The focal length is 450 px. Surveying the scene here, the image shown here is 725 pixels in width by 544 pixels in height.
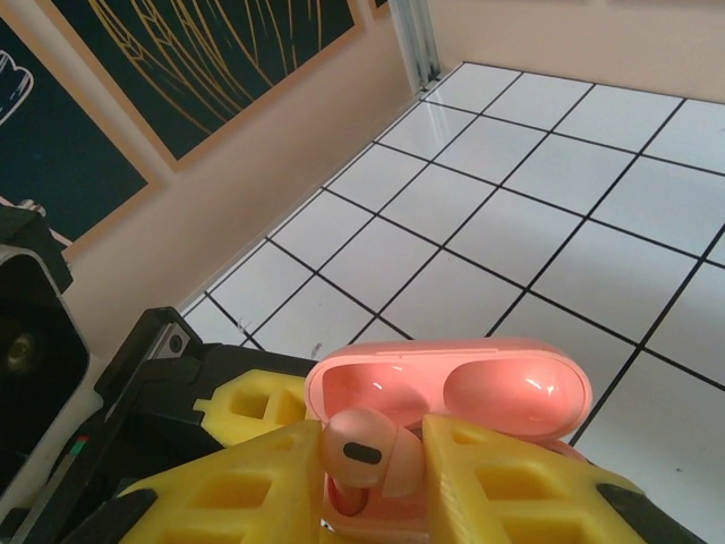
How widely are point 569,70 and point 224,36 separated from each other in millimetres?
422

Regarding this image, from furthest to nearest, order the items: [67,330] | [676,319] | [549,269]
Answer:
[549,269] > [676,319] > [67,330]

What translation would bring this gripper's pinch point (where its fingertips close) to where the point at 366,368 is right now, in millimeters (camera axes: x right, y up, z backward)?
(-1, 14, -7)

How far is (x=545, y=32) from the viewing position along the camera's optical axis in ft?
1.79

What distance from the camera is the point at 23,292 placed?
0.08 meters

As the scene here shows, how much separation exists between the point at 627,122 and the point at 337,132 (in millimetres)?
376

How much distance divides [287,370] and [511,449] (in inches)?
2.75

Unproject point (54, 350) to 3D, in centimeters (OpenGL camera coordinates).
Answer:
(-6.4, -1.6, -9.3)

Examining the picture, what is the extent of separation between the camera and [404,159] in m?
0.57

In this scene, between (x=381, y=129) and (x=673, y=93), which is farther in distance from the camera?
(x=381, y=129)

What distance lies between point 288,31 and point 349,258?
0.30 meters

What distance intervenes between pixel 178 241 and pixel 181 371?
0.49 m

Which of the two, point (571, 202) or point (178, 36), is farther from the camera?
point (178, 36)

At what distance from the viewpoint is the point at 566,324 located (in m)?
0.37

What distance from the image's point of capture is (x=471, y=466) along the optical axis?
0.224 feet

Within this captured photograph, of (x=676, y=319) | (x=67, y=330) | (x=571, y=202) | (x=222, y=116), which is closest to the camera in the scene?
(x=67, y=330)

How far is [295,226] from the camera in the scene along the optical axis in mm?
563

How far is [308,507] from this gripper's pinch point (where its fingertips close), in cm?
2.2

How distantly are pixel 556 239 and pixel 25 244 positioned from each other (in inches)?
16.58

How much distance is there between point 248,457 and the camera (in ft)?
0.24

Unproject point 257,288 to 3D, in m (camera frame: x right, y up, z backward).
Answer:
(-0.120, -0.013, -0.517)

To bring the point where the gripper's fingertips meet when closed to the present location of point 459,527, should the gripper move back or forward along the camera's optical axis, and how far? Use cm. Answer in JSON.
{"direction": "back", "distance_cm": 3.5}

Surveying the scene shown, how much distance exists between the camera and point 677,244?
1.259 feet

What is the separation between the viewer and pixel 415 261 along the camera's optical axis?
1.528ft

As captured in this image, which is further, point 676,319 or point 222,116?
point 222,116

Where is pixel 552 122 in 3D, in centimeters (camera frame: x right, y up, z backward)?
(22.5, 18.2, -52.6)

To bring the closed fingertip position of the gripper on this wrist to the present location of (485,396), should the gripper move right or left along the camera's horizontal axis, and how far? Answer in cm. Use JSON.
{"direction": "right", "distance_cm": 2.5}
